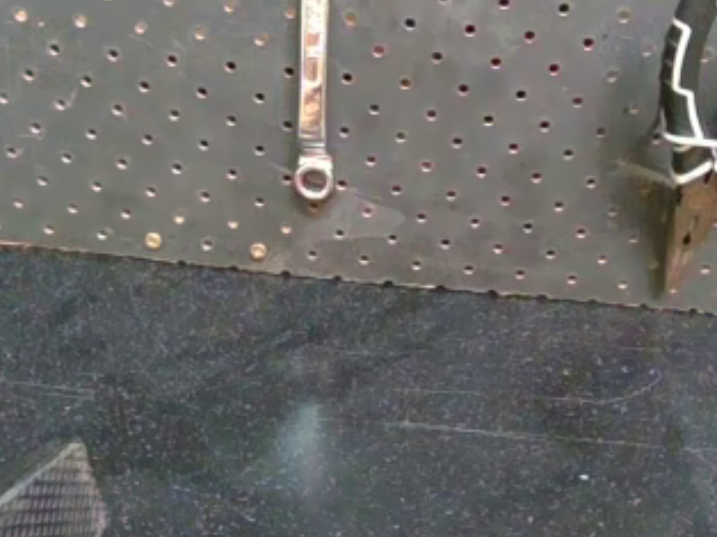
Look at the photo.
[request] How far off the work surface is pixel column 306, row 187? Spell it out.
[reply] Two inches
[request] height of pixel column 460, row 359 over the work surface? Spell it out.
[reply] Zero inches
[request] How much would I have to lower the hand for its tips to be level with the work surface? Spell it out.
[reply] Six inches
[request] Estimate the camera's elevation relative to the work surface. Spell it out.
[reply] Nine inches
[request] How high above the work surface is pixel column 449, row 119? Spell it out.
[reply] Four inches
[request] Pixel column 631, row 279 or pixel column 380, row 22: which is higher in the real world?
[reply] Pixel column 380, row 22
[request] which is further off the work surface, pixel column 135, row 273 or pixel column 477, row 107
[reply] Pixel column 477, row 107
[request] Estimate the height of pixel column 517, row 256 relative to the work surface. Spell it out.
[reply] One inch
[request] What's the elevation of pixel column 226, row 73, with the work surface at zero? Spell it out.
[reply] Four inches
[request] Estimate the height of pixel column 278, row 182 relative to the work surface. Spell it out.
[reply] Two inches
